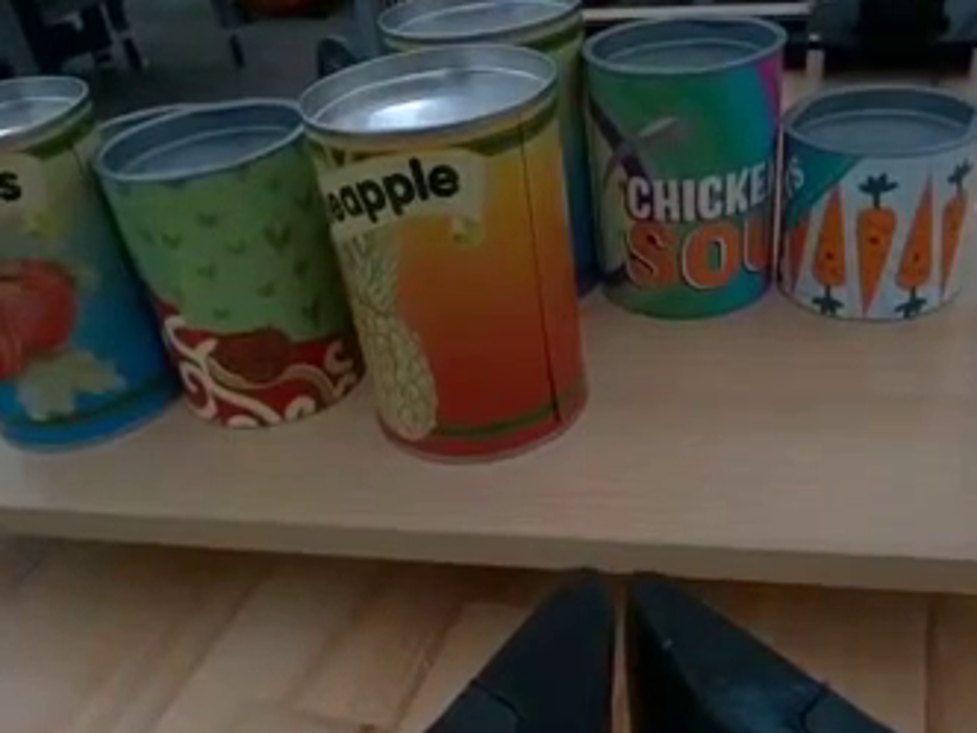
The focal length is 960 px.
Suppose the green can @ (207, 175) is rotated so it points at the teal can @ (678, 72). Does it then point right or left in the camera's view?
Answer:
right
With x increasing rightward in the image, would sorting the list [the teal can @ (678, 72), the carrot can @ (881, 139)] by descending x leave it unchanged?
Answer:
no
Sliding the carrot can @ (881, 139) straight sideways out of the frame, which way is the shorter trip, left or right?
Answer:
right
